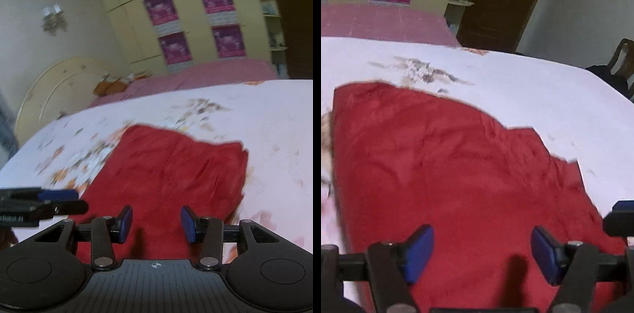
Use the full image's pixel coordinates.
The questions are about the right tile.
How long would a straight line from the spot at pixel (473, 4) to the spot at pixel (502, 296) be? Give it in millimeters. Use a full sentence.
A string stretched from the spot at pixel (473, 4) to the spot at pixel (502, 296) would measure 2976mm.
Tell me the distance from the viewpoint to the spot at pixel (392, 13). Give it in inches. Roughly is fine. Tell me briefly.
The spot at pixel (392, 13) is at a depth of 66in.
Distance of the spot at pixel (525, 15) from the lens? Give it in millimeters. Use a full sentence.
Looking through the camera, the spot at pixel (525, 15) is about 3093mm away.
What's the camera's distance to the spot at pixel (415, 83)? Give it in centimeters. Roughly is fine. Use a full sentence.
The range from the camera to the spot at pixel (415, 83) is 46cm.
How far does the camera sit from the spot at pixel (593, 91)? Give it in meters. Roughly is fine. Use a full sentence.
The spot at pixel (593, 91) appears at a camera distance of 0.76m.
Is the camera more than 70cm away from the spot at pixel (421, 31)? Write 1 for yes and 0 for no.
1
